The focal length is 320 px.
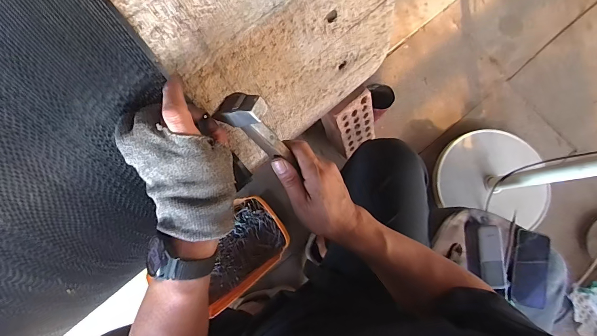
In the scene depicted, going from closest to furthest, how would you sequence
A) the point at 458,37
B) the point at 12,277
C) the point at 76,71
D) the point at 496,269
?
the point at 76,71, the point at 12,277, the point at 496,269, the point at 458,37

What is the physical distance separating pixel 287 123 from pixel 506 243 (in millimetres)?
573

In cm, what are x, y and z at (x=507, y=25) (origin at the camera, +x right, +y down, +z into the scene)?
(66.6, -45.6, 104.5)

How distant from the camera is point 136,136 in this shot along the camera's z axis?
0.303 metres

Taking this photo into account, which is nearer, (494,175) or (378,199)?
(378,199)

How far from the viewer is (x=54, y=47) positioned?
0.295 metres

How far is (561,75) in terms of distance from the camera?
40.27 inches

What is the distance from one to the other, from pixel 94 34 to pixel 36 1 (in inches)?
1.94

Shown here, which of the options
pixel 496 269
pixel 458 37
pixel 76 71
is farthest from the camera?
pixel 458 37

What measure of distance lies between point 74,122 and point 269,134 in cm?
19.7

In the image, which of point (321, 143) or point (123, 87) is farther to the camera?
point (321, 143)

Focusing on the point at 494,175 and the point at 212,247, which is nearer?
the point at 212,247

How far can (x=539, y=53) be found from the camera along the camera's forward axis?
3.389ft

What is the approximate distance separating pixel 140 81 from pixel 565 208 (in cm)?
115.9

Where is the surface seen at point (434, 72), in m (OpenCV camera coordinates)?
(0.431, -0.303, 1.032)

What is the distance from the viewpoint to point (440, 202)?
0.940 metres

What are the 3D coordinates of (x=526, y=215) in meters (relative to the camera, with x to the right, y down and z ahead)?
(0.641, 0.133, 0.916)

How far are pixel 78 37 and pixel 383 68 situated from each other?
0.871m

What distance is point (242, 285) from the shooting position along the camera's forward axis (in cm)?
52.1

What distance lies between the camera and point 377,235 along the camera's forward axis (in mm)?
407

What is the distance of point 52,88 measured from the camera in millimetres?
303

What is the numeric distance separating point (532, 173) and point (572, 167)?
0.105 metres

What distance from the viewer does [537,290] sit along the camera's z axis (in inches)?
27.97
